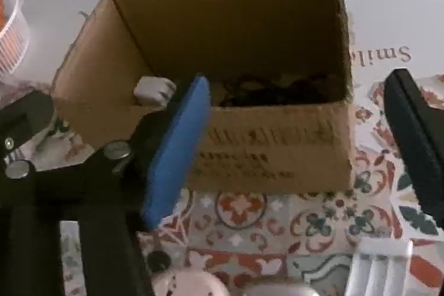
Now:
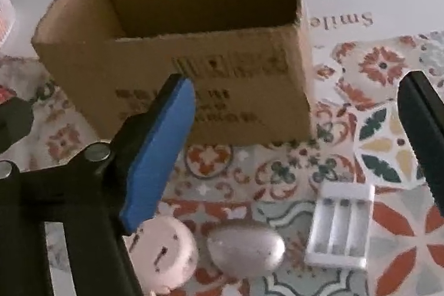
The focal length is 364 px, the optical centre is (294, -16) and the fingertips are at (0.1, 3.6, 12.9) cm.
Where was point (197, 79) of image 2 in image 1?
[233, 145]
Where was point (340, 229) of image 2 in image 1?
[376, 284]
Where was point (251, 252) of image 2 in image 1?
out of view
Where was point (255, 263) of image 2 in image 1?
out of view
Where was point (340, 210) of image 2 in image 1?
[377, 266]
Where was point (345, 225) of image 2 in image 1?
[381, 280]
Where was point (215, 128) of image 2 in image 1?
[248, 180]
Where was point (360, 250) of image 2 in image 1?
out of view
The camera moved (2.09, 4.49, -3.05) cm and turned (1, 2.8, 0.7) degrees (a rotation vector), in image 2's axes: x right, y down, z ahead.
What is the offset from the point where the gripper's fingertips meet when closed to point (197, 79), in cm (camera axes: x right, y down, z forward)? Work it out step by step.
In image 1: (233, 145)
Lens distortion: too large to triangulate
Estimated depth: about 25.6 cm
Right of the camera: about -7.2 cm
Down from the camera: about 7.1 cm
From the fingertips = (right, down, depth) - fingertips = (-7.2, 7.1, 25.6) - (0.1, 3.6, 12.9) = (-7.3, 3.5, 12.7) cm
Between the fingers? no
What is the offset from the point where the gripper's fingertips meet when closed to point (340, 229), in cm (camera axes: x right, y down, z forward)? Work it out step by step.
In image 1: (376, 284)
Lens distortion: too large to triangulate
Estimated depth: about 23.6 cm
Right of the camera: about 3.5 cm
Down from the camera: about 19.1 cm
From the fingertips = (right, down, depth) - fingertips = (3.5, 19.1, 23.6) - (0.1, 3.6, 12.9) = (3.4, 15.5, 10.7) cm
Between the fingers? no
